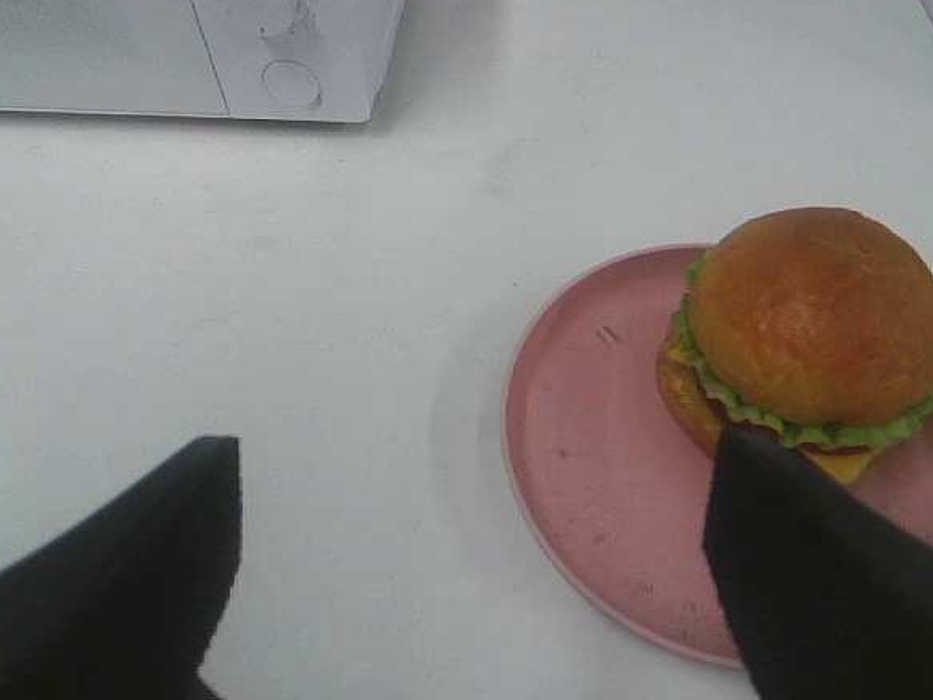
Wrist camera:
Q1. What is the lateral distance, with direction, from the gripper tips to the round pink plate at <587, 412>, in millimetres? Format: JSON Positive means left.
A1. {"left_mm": -61}

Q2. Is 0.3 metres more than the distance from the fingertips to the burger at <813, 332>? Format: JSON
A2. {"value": true}

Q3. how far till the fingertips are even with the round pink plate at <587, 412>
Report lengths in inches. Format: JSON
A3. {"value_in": 10}

